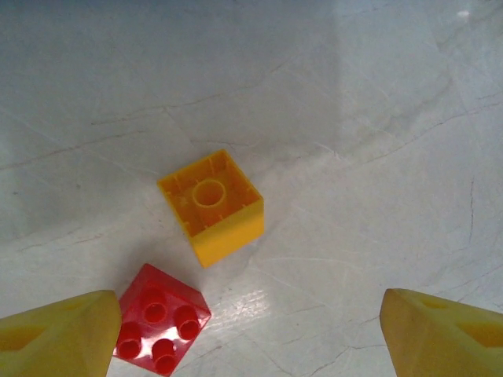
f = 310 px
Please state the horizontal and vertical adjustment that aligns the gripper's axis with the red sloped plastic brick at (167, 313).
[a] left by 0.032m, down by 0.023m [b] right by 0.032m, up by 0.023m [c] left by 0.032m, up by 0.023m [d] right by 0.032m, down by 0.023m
a

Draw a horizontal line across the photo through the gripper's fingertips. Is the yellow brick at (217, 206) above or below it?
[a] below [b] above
b

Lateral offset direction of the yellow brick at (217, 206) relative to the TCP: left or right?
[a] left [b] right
a

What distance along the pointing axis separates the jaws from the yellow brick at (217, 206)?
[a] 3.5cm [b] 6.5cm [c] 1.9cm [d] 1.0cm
a

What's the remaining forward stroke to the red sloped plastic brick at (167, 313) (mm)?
17mm

